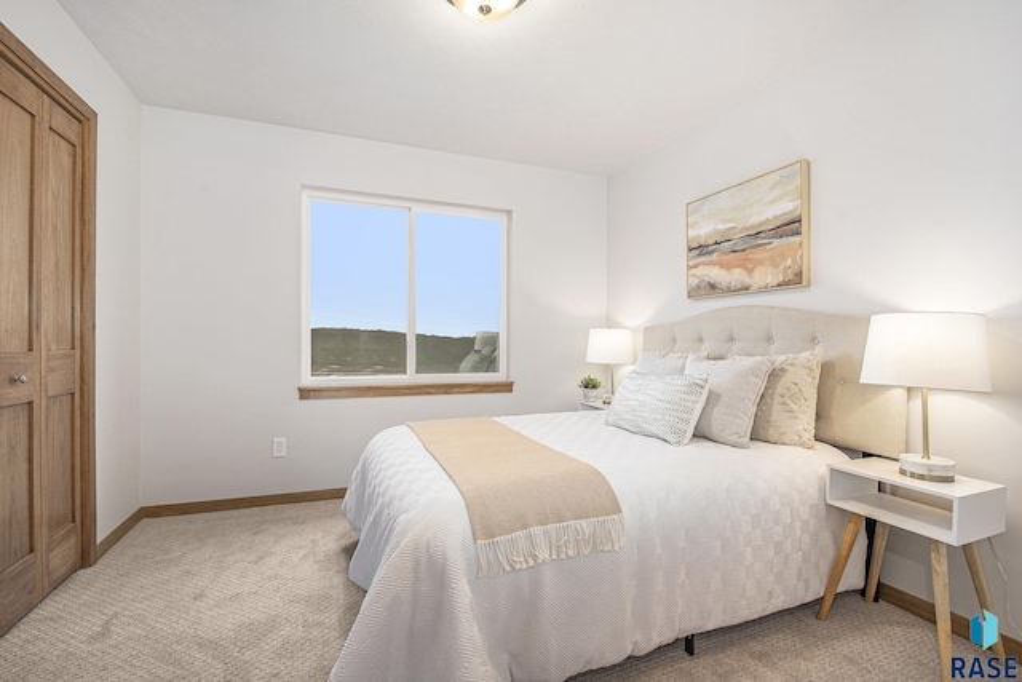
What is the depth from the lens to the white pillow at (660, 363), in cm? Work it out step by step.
Opposite edges: (635, 363), (685, 365)
True size across the view: about 30.0 cm
Apparent size = sqrt((685 - 635)^2 + (365 - 363)^2) = 50 px
Focal length: about 480 px
Distance = focal length * true size / apparent size = 480 * 30.0 / 50 = 288.0 cm
